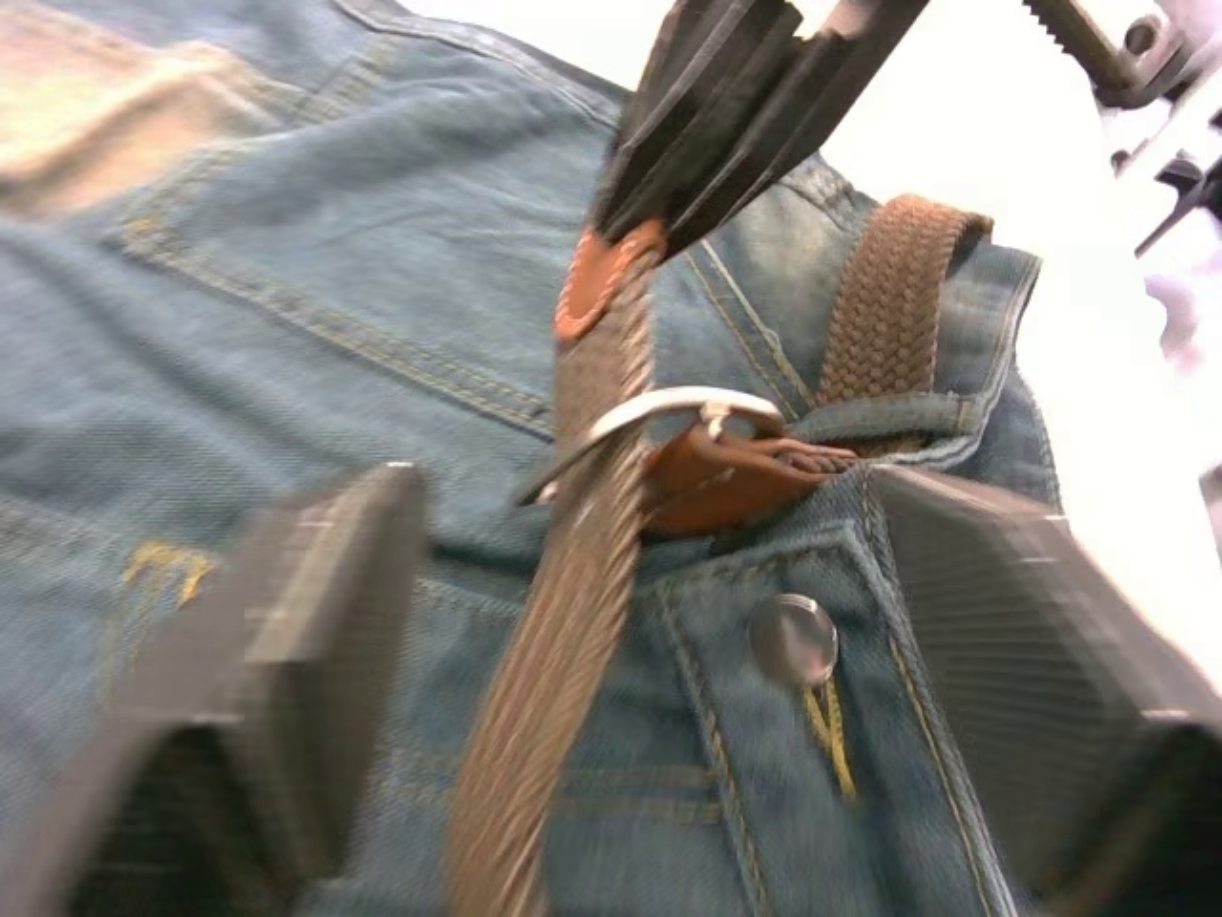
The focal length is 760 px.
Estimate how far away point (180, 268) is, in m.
0.22
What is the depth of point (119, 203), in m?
0.23
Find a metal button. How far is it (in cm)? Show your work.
Location: (791, 631)
Endpoints: (751, 640), (837, 640)
Span in the image = 837 - 751 = 86 px
True span: about 1.7 cm
Depth = focal length * true span / span in the image = 760 * 1.7 / 86 = 15.0 cm
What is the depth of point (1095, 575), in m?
0.07
